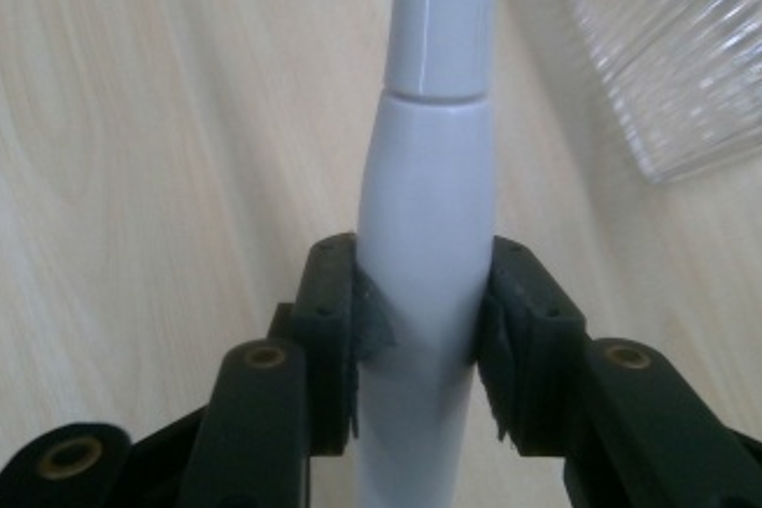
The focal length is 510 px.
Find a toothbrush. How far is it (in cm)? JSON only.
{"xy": [427, 187], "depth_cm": 7.8}
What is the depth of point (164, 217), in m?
0.179
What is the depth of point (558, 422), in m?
0.076
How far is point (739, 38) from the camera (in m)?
0.140
